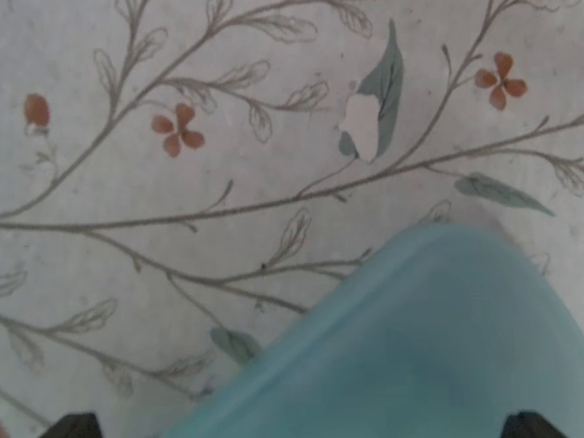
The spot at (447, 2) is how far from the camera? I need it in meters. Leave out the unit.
0.110
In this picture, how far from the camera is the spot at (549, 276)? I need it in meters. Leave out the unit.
0.117
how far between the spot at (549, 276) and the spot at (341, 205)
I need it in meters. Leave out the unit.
0.060
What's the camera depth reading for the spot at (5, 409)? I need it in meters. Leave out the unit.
0.108
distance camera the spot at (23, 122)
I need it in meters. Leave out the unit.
0.104
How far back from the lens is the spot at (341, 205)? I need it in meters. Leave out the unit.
0.111
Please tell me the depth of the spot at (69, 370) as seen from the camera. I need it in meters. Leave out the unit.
0.108
